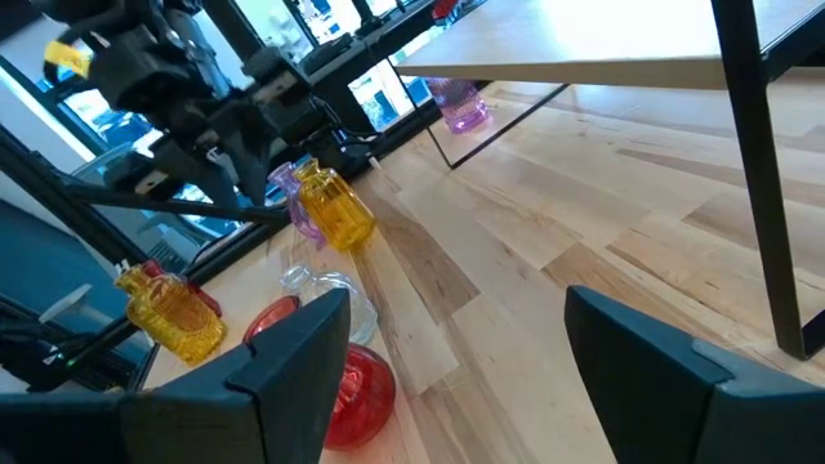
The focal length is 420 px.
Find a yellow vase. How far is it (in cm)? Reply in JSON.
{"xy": [339, 213], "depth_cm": 50.5}
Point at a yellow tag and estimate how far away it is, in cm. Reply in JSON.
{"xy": [67, 57], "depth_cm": 30.8}
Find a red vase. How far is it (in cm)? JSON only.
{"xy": [365, 400], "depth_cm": 26.5}
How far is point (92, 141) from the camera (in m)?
3.11
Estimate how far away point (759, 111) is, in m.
0.13
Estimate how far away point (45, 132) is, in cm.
284.4
